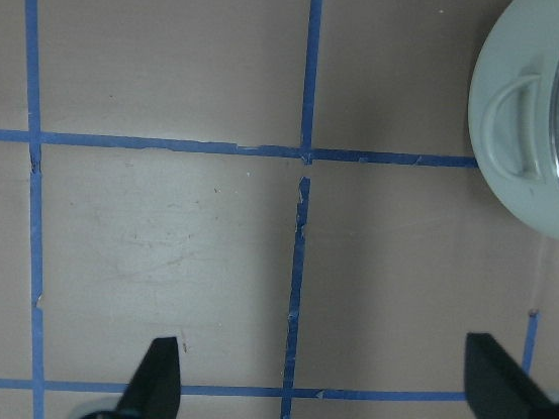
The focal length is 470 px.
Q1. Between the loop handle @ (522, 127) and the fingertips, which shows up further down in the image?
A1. The fingertips

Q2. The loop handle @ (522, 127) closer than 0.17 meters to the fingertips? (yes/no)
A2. No

